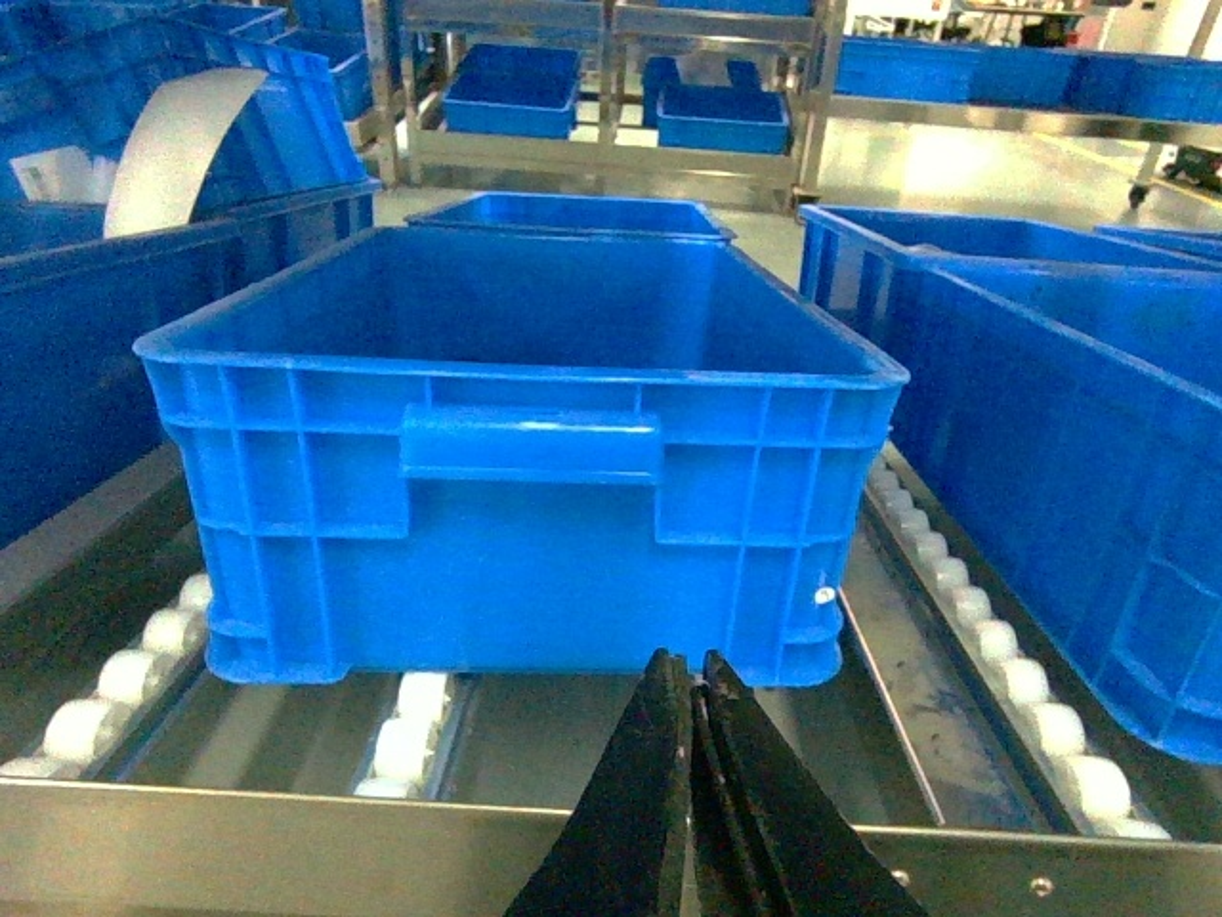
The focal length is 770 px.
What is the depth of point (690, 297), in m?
0.707
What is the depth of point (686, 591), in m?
0.356
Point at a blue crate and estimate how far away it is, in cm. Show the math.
Pixel: (510, 449)
Edge pixels: (183, 454), (871, 456)
Apparent size = √((871 − 183)² + (456 − 454)²) = 688 px
Actual size ≈ 29.0 cm
Distance = focal length × actual size ÷ apparent size = 770 × 29.0 ÷ 688 = 32.5 cm
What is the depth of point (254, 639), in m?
0.350
